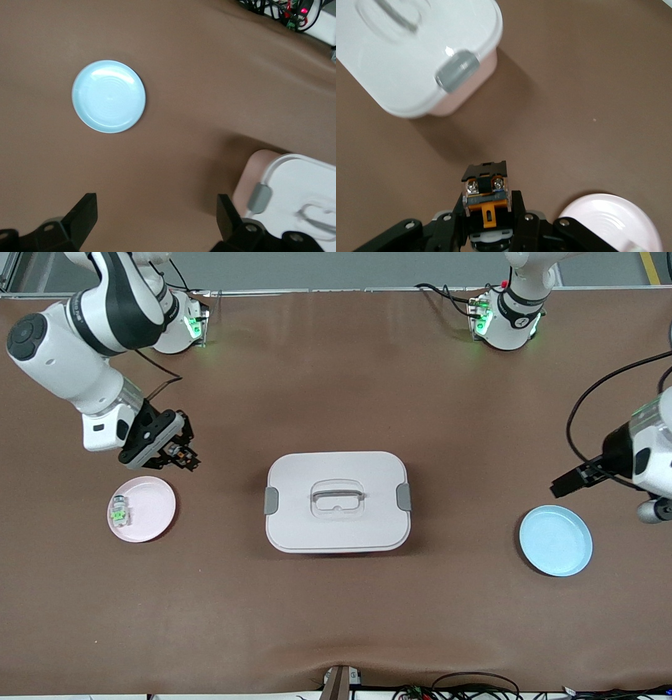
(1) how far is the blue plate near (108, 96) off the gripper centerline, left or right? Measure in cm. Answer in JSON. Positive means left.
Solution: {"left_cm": 14.9}
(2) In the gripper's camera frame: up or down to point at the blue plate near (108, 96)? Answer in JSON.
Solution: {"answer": "up"}
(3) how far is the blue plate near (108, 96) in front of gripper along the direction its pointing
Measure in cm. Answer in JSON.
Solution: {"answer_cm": 37.7}
